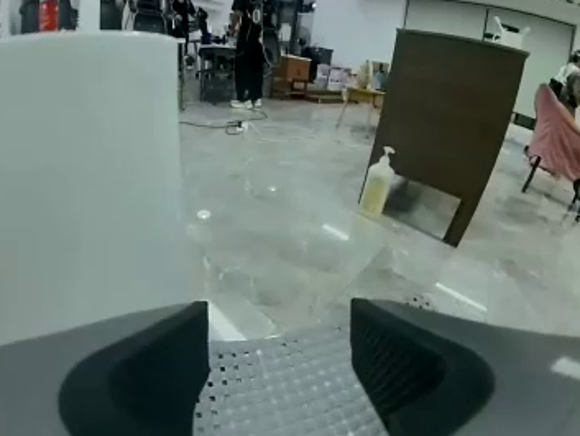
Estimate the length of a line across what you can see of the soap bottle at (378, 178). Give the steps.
Physical size ≈ 30.1 cm
Edge pixels: (366, 216), (389, 147)
Size in pixels = √((389 − 366)² + (216 − 147)²) = 73 px
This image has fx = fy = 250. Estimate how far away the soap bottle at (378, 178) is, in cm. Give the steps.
Distance = focal length × physical size / size in pixels = 250 × 30.1 / 73 = 103.1 cm
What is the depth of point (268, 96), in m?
4.375
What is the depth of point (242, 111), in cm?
290.7
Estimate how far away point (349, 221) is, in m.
0.990
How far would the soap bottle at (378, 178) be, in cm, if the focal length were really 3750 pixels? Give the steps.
Distance = focal length × physical size / size in pixels = 3750 × 30.1 / 73 = 1546.2 cm
